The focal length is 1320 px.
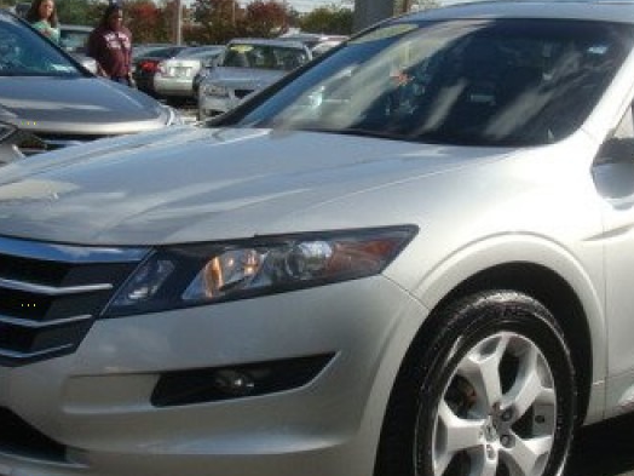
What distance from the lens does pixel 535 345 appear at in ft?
12.5

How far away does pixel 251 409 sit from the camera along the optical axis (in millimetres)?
3345

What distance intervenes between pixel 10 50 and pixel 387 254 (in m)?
5.80

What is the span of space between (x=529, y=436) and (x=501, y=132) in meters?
0.97

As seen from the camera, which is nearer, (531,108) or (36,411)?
(36,411)

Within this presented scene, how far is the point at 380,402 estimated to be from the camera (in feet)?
11.3

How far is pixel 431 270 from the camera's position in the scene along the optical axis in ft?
11.5

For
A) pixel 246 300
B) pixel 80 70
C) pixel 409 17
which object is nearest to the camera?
pixel 246 300

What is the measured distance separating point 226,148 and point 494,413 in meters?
1.22

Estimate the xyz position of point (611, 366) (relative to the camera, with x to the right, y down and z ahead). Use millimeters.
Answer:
(914, 398, 4082)

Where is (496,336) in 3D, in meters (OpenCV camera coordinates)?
(0.51, 0.28, 3.71)

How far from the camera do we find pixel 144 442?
11.0 ft

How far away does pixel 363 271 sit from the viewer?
3.42 m

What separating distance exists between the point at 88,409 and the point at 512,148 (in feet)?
4.99

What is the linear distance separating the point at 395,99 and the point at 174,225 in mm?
1391

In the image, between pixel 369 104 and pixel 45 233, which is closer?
pixel 45 233

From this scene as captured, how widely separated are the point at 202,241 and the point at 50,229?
45 cm

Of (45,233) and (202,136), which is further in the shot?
(202,136)

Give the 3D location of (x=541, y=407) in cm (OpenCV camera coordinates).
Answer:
(66, 50, 389)

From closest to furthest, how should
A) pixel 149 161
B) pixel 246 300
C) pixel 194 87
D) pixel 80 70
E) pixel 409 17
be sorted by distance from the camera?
1. pixel 246 300
2. pixel 149 161
3. pixel 409 17
4. pixel 80 70
5. pixel 194 87

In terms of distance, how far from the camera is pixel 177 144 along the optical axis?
4.40m

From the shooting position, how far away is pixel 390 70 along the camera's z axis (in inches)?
190

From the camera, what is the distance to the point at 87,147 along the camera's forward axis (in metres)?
4.58
